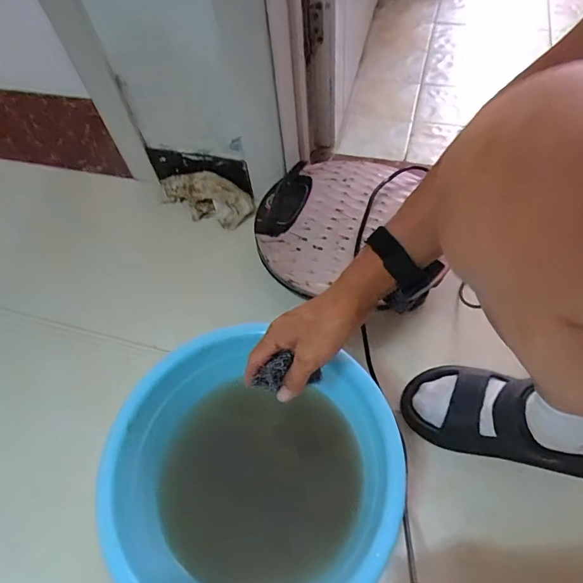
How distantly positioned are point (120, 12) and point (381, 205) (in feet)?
1.379

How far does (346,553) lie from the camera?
460 millimetres

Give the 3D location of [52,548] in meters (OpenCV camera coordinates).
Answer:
(-0.315, 0.339, 0.561)

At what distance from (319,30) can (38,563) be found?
837mm

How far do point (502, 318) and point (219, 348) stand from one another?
0.372m

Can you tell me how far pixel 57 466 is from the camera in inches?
24.07

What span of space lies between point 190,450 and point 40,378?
0.292m

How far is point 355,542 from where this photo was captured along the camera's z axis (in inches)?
18.06

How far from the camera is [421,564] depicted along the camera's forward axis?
52.2 cm

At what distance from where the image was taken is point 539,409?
1.620ft

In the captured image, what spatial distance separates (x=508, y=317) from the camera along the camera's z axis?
24.1 cm

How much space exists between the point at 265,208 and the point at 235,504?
0.429 meters

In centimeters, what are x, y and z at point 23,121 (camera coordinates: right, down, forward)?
(-59.4, -37.5, 94.1)

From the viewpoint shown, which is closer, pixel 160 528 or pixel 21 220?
pixel 160 528

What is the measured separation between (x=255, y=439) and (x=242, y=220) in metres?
0.385

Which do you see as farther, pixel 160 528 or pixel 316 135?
pixel 316 135

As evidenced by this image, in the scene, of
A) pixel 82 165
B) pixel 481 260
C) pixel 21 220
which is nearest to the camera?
pixel 481 260

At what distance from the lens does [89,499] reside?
0.592 metres

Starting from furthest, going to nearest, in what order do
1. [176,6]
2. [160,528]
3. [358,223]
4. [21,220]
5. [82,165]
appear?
[82,165] > [21,220] > [358,223] > [160,528] > [176,6]

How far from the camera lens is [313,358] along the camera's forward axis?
1.291 feet

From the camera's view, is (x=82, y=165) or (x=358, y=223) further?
(x=82, y=165)

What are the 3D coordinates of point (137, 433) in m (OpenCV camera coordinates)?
(-0.184, 0.170, 0.509)

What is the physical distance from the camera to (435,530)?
1.755 ft
